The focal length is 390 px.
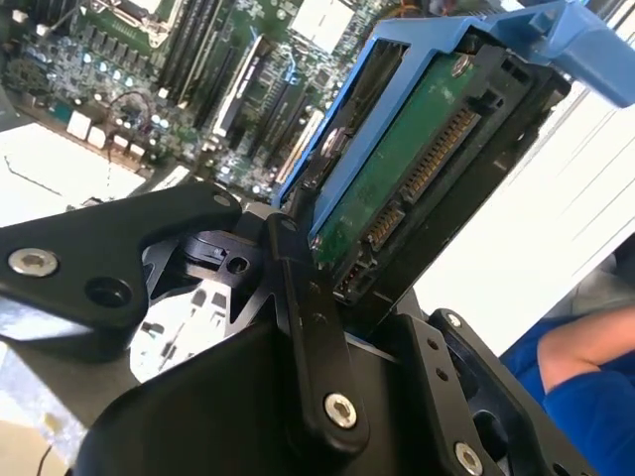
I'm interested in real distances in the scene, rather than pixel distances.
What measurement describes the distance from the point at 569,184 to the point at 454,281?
18.0 centimetres

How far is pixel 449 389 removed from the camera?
0.09m

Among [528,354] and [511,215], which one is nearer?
[511,215]

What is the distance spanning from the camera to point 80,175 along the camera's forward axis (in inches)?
13.99

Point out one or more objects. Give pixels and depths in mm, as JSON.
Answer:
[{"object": "disk", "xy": [417, 169], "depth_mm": 100}]

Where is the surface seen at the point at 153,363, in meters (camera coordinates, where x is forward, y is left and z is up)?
(0.607, 0.253, -0.198)

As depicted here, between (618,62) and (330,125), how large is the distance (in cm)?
11.7

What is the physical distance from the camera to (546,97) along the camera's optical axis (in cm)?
8.6

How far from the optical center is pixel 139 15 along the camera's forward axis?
36.8cm

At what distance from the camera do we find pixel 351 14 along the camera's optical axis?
0.36 m

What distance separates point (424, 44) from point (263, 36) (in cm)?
30.1

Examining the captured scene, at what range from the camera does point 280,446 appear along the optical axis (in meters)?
0.06

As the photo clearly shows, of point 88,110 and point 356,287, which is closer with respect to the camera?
point 356,287

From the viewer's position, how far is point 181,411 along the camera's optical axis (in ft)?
0.20

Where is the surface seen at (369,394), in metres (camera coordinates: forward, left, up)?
(0.085, -0.012, -0.034)

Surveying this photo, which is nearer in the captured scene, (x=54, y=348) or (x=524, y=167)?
(x=54, y=348)

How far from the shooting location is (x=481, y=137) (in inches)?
3.60

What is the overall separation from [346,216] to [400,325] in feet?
0.12
